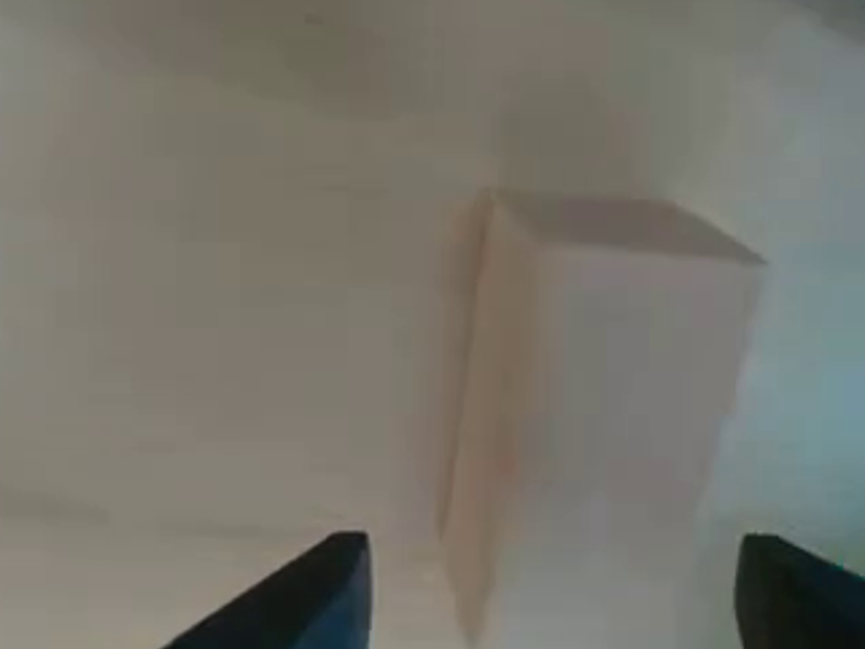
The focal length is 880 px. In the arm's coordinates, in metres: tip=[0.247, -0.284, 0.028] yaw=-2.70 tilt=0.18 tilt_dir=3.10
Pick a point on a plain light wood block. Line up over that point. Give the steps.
Plain light wood block: at (618, 286)
Spot straight below the gripper: (543, 529)
Gap right in the image ≈ 0.008 m
Gap up in the image ≈ 0.033 m
Image right, in the arm's axes = (cos(yaw), sin(yaw)) = (cos(-2.70), sin(-2.70)) = (-0.904, -0.427)
Image up, in the arm's axes = (-sin(yaw), cos(yaw)) = (0.427, -0.904)
Move = gap right · image right + gap up · image up = 0.008 · (-0.904, -0.427) + 0.033 · (0.427, -0.904) = (0.007, -0.033) m
Goal = tip + move = (0.247, -0.284) + (0.007, -0.033) = (0.254, -0.317) m
Distance to move = √(0.007² + (-0.033)²) = 0.034 m
Lined up before moving (within 0.02 m)? 0.034 ≥ 0.02, so no
